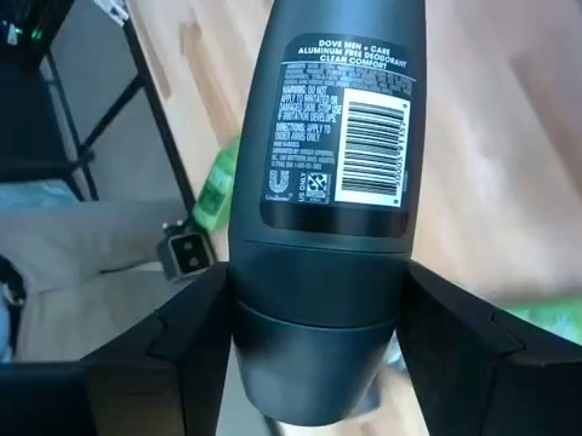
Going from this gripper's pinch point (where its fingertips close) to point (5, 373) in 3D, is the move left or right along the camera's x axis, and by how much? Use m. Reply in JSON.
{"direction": "left", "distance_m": 0.033}

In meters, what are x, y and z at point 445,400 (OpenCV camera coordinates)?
(0.030, 0.035, 0.076)

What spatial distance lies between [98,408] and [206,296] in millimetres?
44

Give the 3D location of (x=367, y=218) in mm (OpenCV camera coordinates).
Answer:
(16, 0, 82)

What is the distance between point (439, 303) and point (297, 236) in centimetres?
3.1

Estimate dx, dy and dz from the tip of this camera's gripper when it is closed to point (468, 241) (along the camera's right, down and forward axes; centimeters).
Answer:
(11.6, -0.2, 16.9)

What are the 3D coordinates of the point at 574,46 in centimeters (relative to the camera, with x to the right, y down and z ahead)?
(16.5, -10.0, 23.2)

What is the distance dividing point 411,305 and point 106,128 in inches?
89.60

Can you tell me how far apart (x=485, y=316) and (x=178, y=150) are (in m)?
0.425

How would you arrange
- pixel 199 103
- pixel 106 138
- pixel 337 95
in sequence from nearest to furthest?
pixel 337 95 → pixel 199 103 → pixel 106 138

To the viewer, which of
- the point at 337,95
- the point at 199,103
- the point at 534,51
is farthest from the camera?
the point at 199,103

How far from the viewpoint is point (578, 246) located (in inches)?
9.52

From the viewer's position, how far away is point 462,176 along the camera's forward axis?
0.906 feet

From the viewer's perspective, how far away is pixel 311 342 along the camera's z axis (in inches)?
3.25

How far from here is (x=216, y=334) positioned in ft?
0.265

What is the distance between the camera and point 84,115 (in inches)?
86.55

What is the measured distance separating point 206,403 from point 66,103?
2707 millimetres

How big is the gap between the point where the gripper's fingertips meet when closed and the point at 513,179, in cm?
20.6

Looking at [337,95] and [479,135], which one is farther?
[479,135]

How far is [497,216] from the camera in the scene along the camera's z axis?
0.873 ft

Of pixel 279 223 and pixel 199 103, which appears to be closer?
pixel 279 223

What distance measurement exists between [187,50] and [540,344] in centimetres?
44.4

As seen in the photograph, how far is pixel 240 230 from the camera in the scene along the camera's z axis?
8.8 cm

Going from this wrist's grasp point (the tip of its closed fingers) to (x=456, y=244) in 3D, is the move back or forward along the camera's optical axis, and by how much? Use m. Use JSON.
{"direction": "forward", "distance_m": 0.174}

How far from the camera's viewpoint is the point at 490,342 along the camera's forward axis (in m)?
0.063

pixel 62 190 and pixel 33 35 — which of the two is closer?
pixel 33 35

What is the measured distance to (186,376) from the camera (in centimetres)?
6.3
